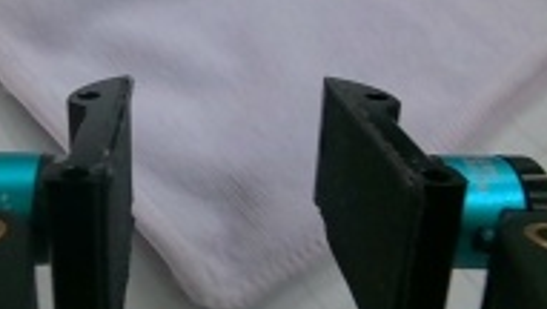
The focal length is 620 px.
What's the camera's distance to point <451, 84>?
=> 21.3 cm
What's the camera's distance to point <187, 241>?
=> 14.5 cm
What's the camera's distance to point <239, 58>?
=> 18.8 cm
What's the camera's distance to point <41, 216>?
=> 7.5 cm
